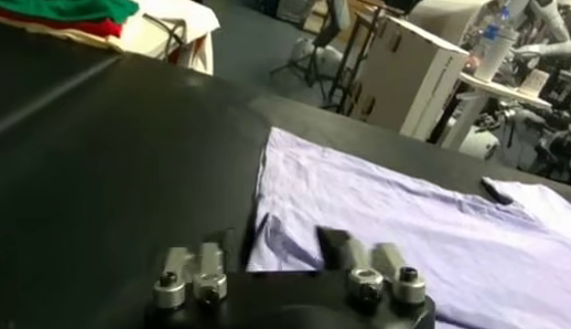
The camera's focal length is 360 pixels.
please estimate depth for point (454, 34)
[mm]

I'd say 2287 mm.

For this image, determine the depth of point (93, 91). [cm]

It's 42.0 cm away.

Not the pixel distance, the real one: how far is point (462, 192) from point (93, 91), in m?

About 0.493 m.

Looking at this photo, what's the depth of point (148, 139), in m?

Point (148, 139) sits about 0.371 m away.

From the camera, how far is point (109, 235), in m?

Estimated at 0.253 m.

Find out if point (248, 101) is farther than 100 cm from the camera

no

